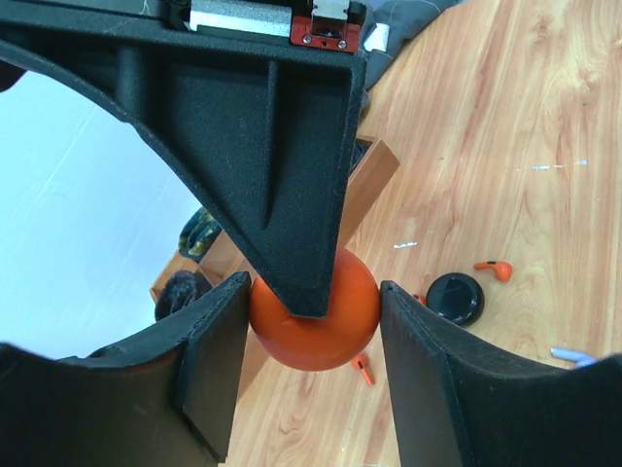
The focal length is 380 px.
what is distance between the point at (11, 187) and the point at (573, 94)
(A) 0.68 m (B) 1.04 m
A
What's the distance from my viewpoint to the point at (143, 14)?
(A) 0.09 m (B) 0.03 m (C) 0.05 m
A
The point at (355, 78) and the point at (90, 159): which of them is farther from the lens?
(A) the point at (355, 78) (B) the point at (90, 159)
B
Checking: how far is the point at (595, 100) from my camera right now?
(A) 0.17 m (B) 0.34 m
B
